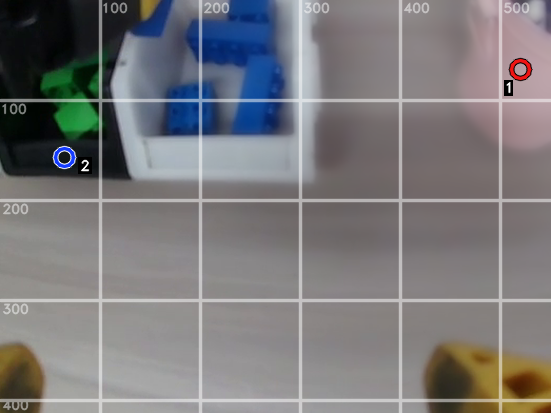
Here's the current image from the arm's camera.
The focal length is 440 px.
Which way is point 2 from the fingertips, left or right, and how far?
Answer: Left by 12.5cm.
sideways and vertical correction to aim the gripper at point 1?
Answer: Right by 15.6cm / up by 3.6cm.
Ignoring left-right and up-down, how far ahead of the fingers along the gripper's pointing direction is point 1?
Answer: 14.5cm.
